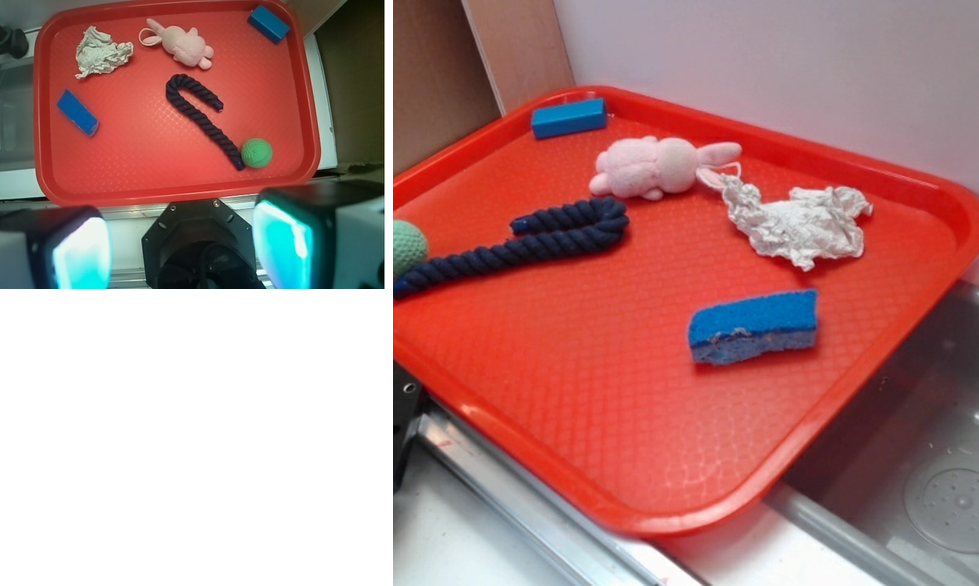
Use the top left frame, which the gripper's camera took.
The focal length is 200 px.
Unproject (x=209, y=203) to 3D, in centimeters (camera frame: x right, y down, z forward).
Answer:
(3.5, 7.2, 25.7)

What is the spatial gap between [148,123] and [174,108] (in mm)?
43

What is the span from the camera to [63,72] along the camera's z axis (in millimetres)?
280

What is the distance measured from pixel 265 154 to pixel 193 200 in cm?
10.9

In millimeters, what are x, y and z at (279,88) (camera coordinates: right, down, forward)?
(141, -85, 282)

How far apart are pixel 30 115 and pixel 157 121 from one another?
0.198m

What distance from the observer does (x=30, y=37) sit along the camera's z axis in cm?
28.8

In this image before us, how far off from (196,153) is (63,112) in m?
0.196

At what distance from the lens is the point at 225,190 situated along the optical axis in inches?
10.15

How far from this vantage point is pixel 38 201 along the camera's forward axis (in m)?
0.279

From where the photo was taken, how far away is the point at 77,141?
275 millimetres

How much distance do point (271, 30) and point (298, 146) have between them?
170mm

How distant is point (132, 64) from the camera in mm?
281

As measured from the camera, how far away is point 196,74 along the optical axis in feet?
0.920

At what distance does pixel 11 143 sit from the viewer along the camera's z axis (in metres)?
0.284

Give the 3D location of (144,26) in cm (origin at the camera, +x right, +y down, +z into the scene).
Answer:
(-5.6, -17.7, 28.3)

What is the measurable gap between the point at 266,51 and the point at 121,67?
21.3 cm

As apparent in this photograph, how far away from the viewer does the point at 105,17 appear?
0.279 metres
